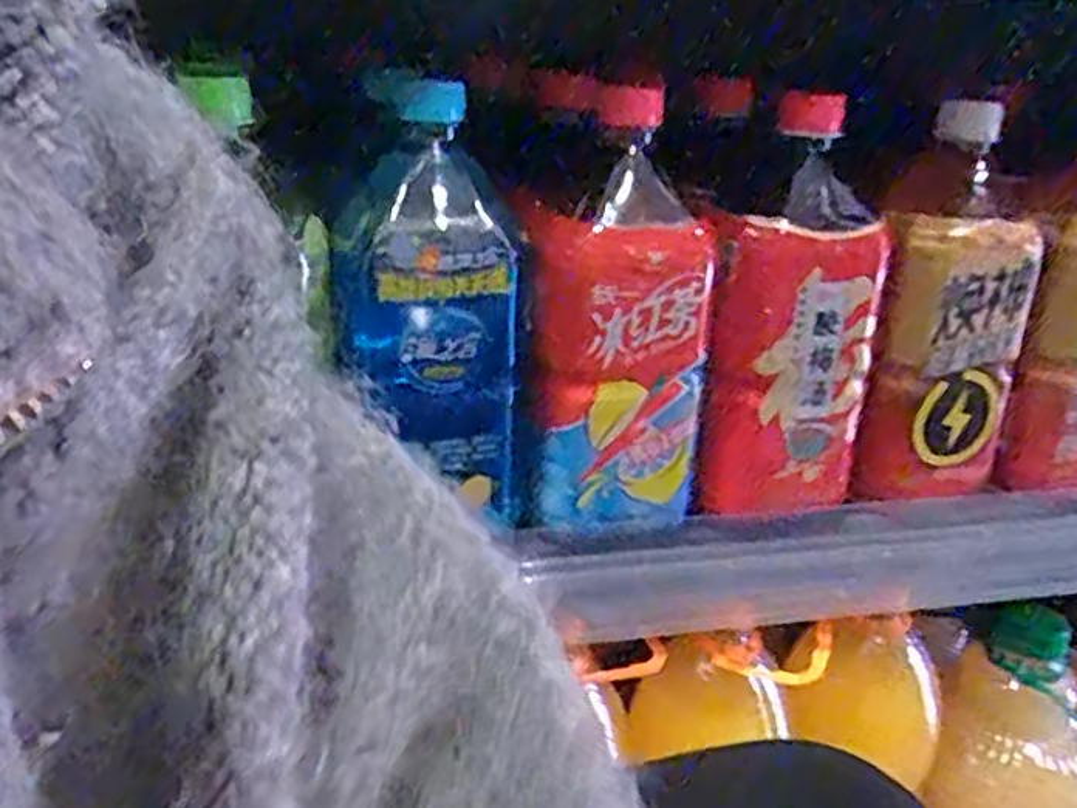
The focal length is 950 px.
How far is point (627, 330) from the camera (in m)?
0.43
